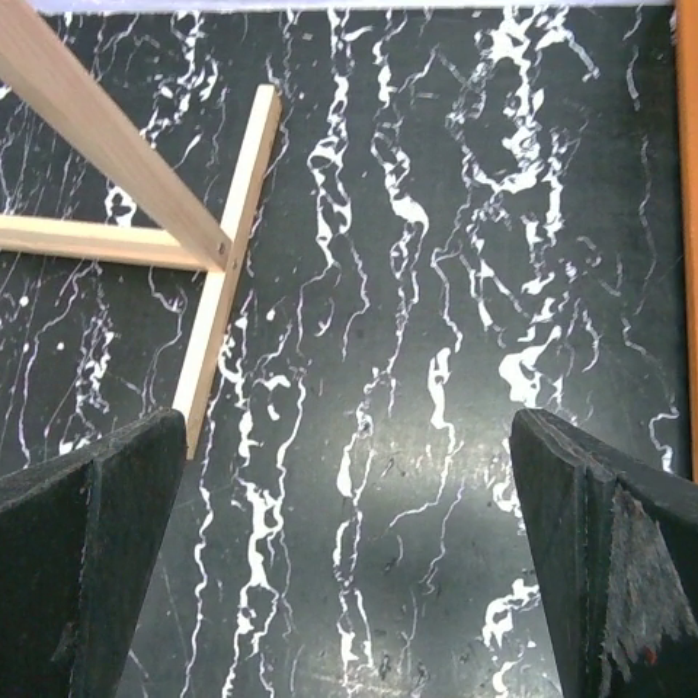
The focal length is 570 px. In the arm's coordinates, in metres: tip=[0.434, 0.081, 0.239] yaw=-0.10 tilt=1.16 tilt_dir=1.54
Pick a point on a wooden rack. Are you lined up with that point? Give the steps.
Wooden rack: pixel (5, 32)
Where the gripper would land, going straight down: (406, 475)
Gap right in the picture ≈ -0.114 m
Gap up in the picture ≈ 0.129 m
Picture right, in the arm's axes = (cos(yaw), sin(yaw)) = (cos(-0.10), sin(-0.10)) = (0.995, -0.100)
Picture up, in the arm's axes = (-sin(yaw), cos(yaw)) = (0.100, 0.995)
Move = gap right · picture right + gap up · picture up = -0.114 · (0.995, -0.100) + 0.129 · (0.100, 0.995) = (-0.101, 0.140) m
Goal = tip + move = (0.434, 0.081) + (-0.101, 0.140) = (0.333, 0.221) m
Length of the move = √((-0.101)² + 0.140²) = 0.173 m
Lined up (within 0.02 m)? 0.173 ≥ 0.02, so no
